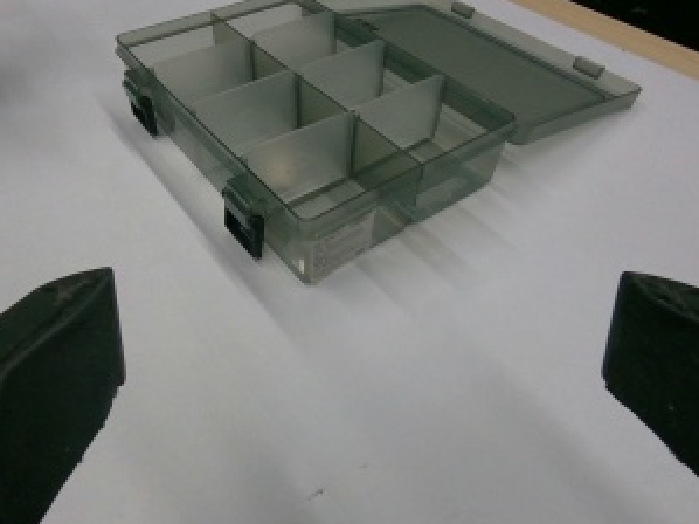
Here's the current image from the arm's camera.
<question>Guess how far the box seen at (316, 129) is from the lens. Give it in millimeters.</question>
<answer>236 mm</answer>
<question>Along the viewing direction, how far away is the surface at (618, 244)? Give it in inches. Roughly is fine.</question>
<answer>10 in</answer>
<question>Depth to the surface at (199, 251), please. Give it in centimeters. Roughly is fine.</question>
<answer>24 cm</answer>
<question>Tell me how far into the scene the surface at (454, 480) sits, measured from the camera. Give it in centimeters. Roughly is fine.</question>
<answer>18 cm</answer>
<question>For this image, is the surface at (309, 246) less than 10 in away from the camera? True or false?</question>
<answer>True</answer>
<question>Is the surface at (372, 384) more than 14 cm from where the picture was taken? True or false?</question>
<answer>True</answer>
